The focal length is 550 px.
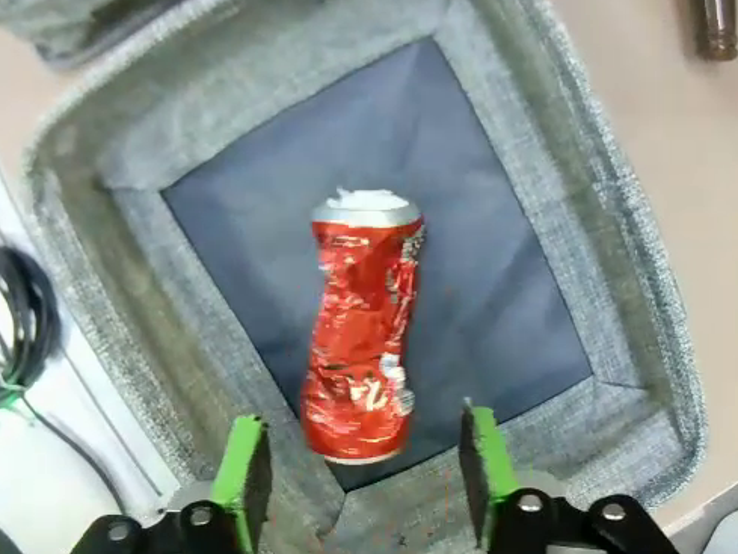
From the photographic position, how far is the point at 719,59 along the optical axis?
23.5 centimetres

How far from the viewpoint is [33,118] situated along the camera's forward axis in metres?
0.27

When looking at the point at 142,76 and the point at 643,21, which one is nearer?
the point at 142,76

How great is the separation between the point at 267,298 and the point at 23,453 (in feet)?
1.00

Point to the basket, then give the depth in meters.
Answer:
(589, 242), 0.261 meters

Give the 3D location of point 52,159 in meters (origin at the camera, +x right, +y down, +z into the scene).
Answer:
(-0.139, -0.053, 0.210)

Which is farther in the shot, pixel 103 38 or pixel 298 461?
pixel 298 461

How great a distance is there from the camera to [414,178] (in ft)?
0.88

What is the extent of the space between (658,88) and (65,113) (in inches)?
11.65

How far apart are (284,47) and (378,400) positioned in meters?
0.17

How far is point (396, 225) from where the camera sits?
8.71 inches

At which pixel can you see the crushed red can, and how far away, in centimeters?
(361,353), 23.4 centimeters

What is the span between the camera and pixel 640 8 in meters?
0.26

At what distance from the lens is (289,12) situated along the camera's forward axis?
0.776 ft

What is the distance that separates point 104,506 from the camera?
1.416 feet

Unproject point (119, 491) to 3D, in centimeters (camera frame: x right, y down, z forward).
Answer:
(-23.6, 20.3, 45.4)

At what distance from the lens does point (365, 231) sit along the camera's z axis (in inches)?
8.63

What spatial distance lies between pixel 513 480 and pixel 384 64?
0.21 metres

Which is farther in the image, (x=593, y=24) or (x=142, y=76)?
(x=593, y=24)
